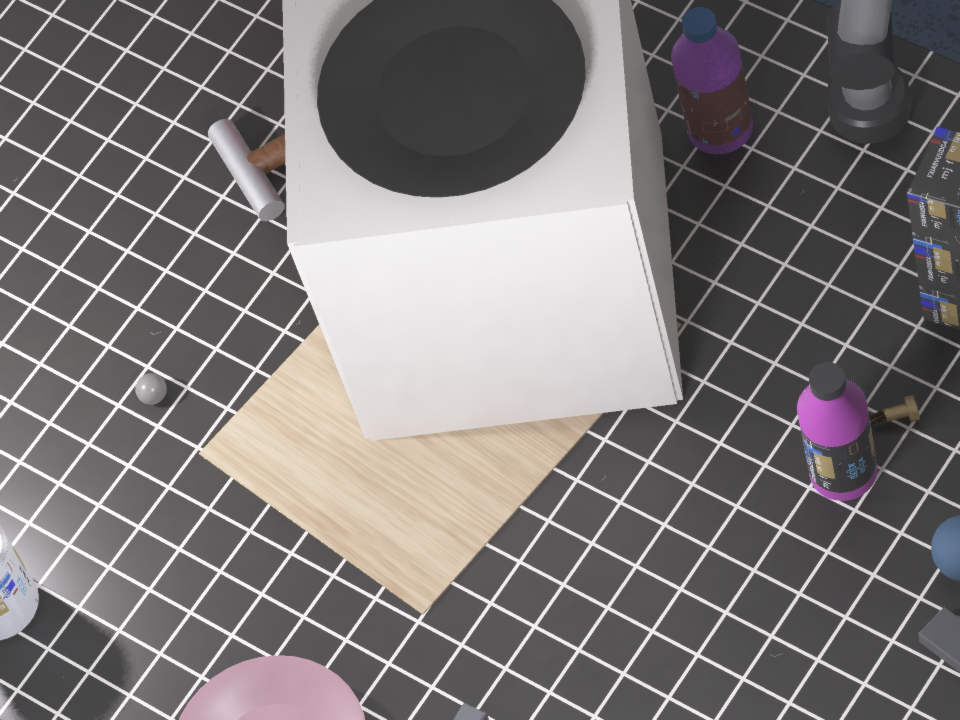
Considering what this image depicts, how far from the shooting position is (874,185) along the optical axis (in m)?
3.425

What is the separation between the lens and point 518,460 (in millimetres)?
3340

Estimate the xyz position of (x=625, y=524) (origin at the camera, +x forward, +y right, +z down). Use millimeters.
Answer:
(3293, 127, 143)

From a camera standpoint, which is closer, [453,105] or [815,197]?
[453,105]

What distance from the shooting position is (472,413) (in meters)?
3.341

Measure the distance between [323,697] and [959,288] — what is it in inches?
25.64

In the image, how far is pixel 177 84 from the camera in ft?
11.853

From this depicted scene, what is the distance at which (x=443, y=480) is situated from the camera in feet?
10.967

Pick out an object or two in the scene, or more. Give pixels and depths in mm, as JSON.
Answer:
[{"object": "bottle", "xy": [711, 84], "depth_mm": 3373}, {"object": "plate", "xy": [450, 92], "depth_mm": 3141}]

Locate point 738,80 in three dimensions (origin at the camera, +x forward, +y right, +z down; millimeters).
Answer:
(3394, 232, -251)

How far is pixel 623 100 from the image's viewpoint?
10.212 ft

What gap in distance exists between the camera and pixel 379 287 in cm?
315.5

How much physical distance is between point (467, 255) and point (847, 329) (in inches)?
16.32

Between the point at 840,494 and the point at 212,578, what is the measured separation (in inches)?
21.90

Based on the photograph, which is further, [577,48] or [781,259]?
[781,259]

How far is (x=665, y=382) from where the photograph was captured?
10.857ft

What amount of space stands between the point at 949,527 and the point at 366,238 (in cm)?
55.0
